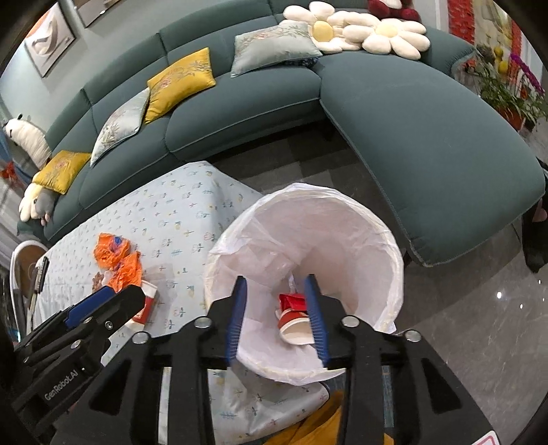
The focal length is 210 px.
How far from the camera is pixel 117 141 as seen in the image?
2.701 ft

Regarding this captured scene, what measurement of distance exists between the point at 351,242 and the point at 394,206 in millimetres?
189

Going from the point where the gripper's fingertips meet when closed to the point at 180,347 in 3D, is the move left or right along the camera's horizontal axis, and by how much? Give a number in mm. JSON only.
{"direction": "left", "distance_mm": 36}

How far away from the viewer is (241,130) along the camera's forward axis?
2.682ft

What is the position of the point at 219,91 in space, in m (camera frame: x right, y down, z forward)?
(-0.247, -0.611, 0.770)

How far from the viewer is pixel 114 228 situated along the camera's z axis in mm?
441

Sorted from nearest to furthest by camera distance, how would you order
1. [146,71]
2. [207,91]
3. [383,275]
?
[383,275]
[207,91]
[146,71]

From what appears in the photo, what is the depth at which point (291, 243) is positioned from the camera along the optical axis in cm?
39.2

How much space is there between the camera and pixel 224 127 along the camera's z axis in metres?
0.78

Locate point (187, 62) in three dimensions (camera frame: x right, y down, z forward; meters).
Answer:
(-0.478, -0.914, 0.816)

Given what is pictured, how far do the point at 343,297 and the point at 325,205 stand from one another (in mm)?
219

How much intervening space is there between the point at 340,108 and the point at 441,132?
0.33m

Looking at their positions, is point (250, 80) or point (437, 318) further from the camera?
point (250, 80)

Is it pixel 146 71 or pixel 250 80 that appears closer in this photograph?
pixel 250 80

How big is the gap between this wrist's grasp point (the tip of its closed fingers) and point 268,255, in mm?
249

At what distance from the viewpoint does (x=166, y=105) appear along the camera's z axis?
82.6 cm

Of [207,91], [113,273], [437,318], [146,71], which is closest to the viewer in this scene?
[113,273]

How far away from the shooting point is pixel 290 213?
1.096ft

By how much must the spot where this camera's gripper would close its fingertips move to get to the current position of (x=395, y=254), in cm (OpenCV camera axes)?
(14.7, -0.6, 10.1)

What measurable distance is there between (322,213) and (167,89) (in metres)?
1.04

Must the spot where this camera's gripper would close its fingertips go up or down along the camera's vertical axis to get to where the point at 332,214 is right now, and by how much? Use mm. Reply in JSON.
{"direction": "up", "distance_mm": 60}

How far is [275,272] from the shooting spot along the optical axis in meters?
0.43

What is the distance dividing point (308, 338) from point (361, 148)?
495mm

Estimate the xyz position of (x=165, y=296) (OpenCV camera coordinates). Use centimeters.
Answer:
(-18.1, 11.0, 30.6)

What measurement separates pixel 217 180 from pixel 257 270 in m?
0.21

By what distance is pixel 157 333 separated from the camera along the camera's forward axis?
10.86 inches
